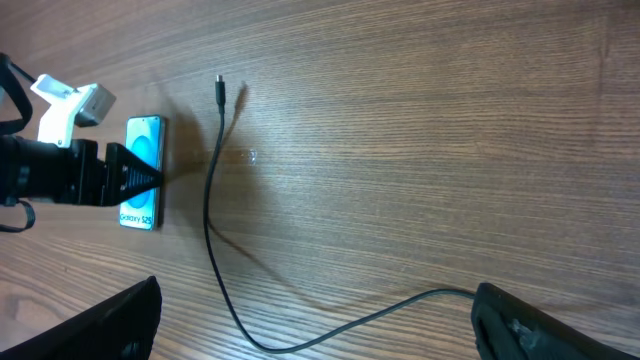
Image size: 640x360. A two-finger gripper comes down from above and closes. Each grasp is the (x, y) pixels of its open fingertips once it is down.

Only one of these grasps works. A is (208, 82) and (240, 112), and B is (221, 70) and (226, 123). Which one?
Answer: A

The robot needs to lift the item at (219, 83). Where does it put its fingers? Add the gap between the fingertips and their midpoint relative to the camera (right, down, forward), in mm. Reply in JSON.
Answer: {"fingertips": [[214, 95], [234, 97]], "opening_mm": 30, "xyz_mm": [-104, -93, 365]}

